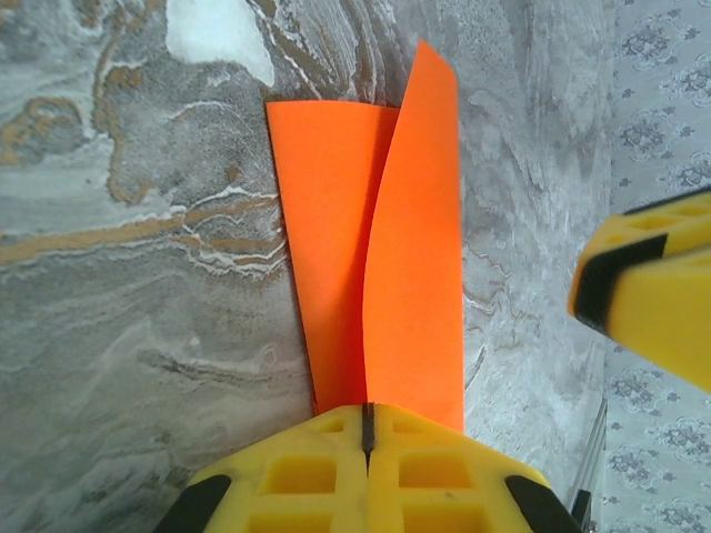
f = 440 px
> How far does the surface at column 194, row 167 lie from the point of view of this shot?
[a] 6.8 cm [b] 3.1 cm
a
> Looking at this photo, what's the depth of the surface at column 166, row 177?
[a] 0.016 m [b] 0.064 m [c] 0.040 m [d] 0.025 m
b
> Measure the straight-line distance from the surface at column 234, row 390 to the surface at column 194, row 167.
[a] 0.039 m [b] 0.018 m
a
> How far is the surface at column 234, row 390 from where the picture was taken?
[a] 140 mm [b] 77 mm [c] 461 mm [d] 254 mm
b
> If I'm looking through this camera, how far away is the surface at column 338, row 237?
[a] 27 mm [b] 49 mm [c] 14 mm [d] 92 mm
d
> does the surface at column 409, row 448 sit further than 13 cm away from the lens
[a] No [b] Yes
a
